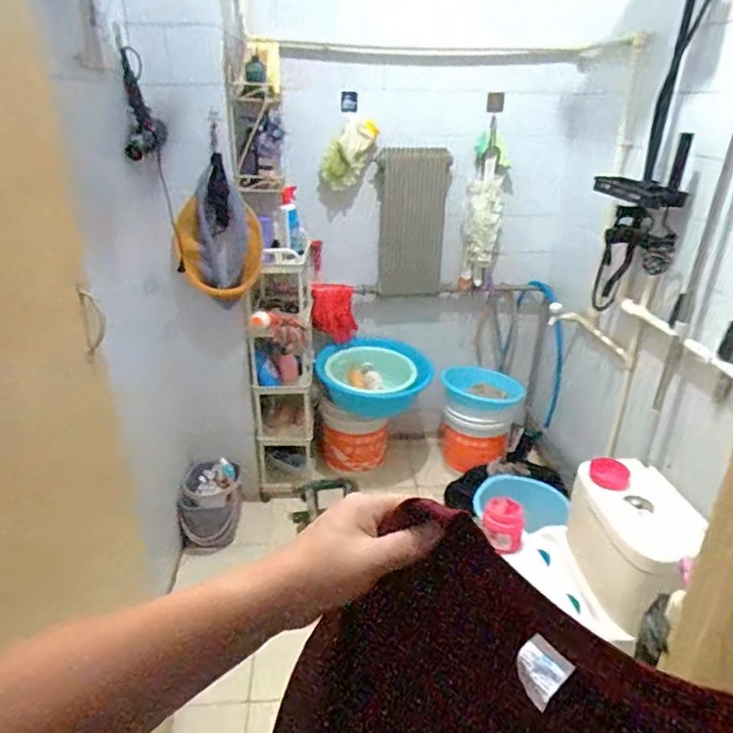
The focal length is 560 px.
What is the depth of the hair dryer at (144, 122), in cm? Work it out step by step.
Opposite edges: (129, 46), (136, 162)
True size ≈ 31.0 cm
Size in the image = √((136 − 129)² + (162 − 46)²) = 116 px
Distance from the camera = focal length × true size ÷ size in the image = 560 × 31.0 ÷ 116 = 149.7 cm
